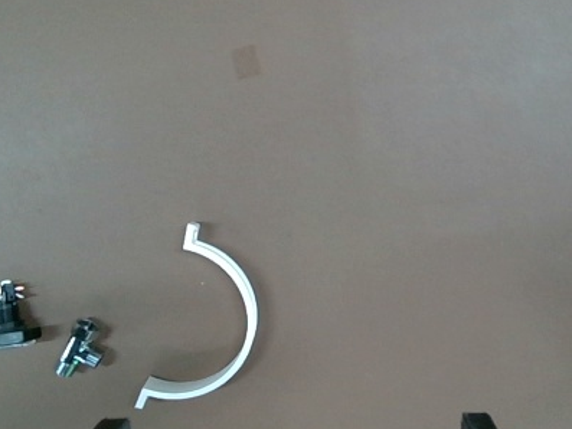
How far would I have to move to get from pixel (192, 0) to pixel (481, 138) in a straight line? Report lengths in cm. Around 31.4 centimetres
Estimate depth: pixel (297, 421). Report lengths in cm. Around 58.0 centimetres
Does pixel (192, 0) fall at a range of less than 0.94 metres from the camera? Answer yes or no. Yes
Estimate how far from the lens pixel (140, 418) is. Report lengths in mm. Around 588 millimetres
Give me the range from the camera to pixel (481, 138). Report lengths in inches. Around 21.4 inches
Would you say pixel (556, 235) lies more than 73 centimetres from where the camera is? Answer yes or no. No
